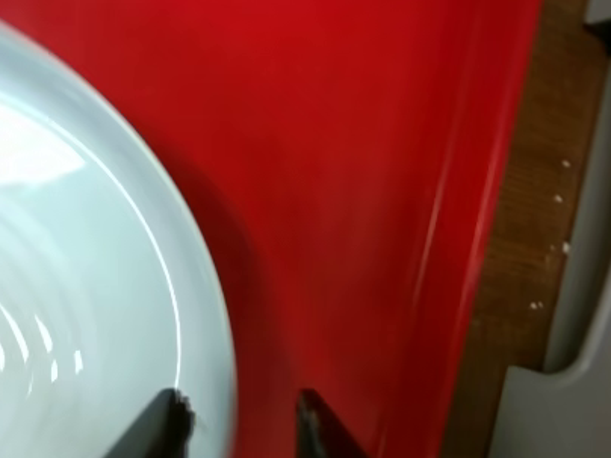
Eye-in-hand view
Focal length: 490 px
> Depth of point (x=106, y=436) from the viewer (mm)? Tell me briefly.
I'd estimate 145 millimeters.
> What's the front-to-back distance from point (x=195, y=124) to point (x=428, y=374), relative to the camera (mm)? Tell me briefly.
Depth difference is 39 millimeters.
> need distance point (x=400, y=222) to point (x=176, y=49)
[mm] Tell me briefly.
About 106 millimeters, straight-line.
